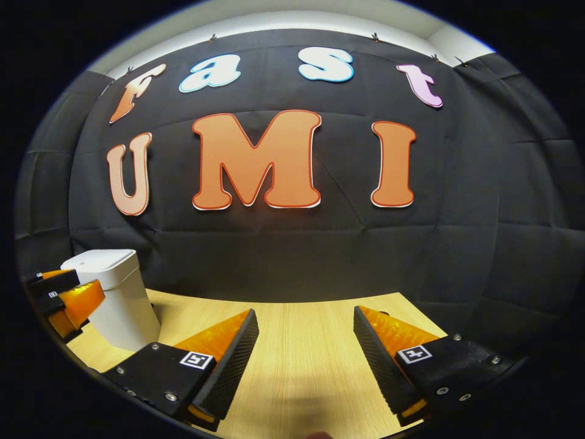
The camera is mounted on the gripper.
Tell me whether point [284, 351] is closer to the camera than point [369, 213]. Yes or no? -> Yes.
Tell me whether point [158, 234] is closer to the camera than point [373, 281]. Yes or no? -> Yes.
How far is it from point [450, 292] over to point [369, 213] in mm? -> 570
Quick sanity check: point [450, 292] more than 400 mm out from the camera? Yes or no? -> Yes.
